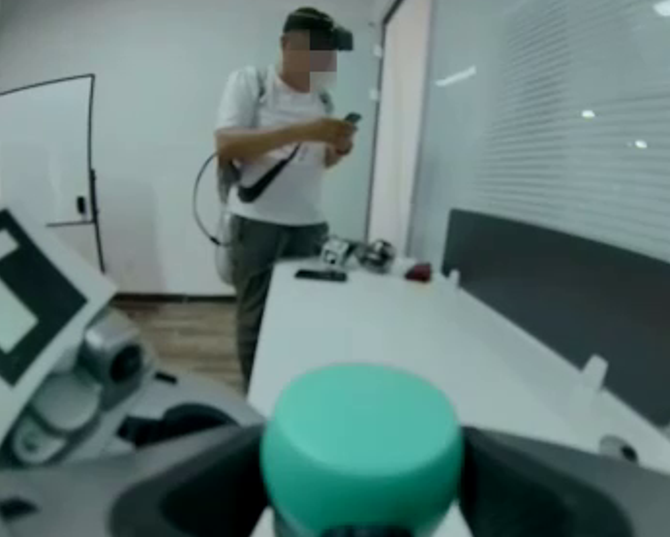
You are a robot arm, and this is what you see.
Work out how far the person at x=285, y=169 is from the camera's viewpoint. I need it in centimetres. 103.2 cm
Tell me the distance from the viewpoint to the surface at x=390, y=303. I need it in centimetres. 76.4 cm
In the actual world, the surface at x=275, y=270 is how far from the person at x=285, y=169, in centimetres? 36.7 cm
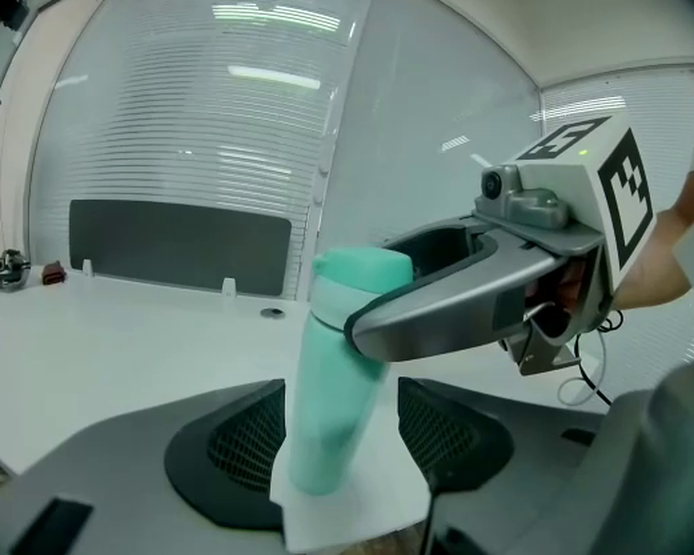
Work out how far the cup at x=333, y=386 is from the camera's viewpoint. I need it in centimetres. 10.9 cm
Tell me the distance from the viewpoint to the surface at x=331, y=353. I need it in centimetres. 10.6 cm
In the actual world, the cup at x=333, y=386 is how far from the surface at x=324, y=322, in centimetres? 4.0 cm
